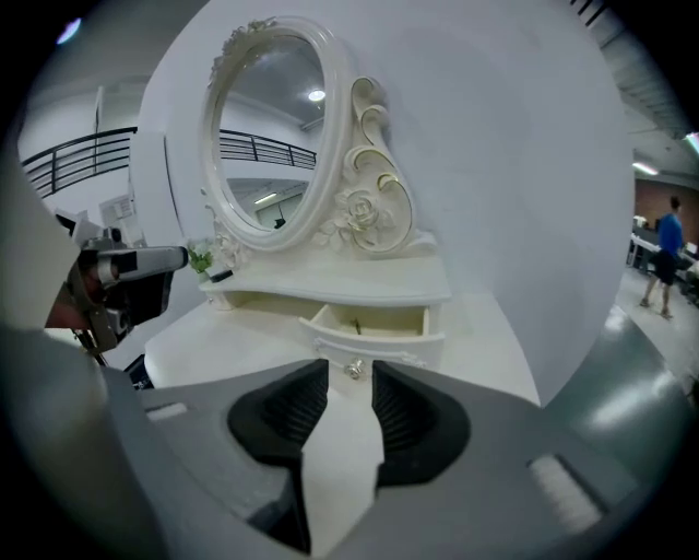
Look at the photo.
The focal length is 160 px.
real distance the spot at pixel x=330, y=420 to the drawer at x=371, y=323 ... 15 cm.
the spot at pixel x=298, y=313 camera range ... 38 cm.
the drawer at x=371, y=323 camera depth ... 26 cm.
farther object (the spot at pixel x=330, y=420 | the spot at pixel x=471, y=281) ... The spot at pixel x=471, y=281.
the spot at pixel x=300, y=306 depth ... 41 cm.
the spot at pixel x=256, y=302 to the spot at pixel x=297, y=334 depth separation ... 17 cm.
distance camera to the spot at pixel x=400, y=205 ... 26 cm.
